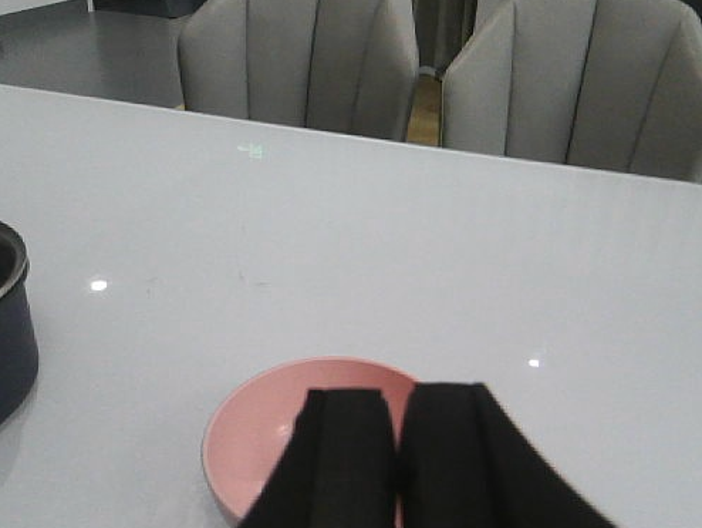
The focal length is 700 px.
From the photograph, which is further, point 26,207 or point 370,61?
point 370,61

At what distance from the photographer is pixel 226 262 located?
2.092 ft

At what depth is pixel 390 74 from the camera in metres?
1.293

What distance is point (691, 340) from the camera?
55.8 centimetres

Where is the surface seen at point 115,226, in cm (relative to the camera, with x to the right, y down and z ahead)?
(-22.6, -3.6, 68.8)

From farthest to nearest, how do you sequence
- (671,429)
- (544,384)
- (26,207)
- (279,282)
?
(26,207)
(279,282)
(544,384)
(671,429)

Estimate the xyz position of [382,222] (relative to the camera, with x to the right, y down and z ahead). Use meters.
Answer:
(0.033, -0.043, 0.719)

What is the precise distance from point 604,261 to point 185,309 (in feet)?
1.286

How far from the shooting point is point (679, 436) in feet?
1.519

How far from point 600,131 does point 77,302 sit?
0.996 m

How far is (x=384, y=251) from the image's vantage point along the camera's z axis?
2.193 ft

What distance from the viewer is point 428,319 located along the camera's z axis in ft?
1.873

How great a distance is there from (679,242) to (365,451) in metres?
0.700

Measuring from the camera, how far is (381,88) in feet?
4.314

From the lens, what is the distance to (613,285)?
0.629 m

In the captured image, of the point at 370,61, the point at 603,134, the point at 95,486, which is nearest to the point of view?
the point at 95,486

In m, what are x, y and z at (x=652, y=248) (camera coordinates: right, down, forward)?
(0.302, -0.016, 0.691)

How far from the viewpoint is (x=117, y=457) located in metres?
0.431

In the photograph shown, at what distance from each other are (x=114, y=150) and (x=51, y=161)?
71 millimetres

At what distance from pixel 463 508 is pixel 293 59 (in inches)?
55.95

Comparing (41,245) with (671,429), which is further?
(41,245)

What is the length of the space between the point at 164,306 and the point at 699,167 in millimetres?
930
